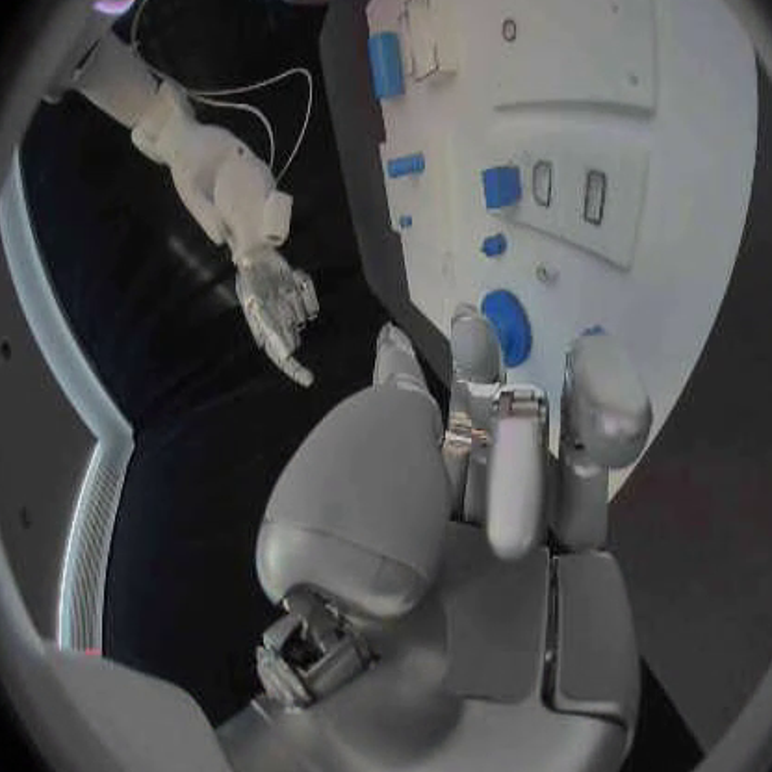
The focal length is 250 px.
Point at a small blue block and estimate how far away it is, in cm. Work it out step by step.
Location: (503, 188)
Opposite edges: (499, 168), (505, 207)
Apparent size = sqrt((505 - 499)**2 + (207 - 168)**2) = 39 px
Real size ~ 2.1 cm
Depth = focal length * real size / apparent size = 250 * 2.1 / 39 = 13.5 cm
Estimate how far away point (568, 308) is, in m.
0.152
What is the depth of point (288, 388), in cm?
93.2
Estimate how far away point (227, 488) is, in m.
0.690
